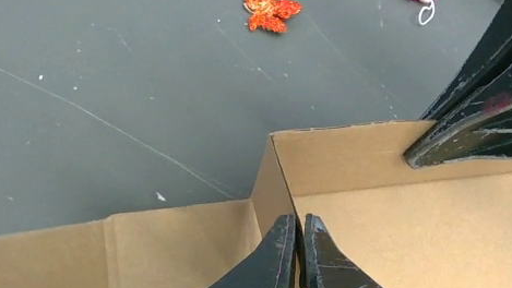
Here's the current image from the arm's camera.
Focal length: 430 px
**Which way should the cardboard at (455, 226) slide to reach the farther side edge of the photo, left or right?**
left

**If the cardboard at (455, 226) swapped spots with whatever lies at the centre of the frame, would the cardboard at (455, 226) head right or left?**
left

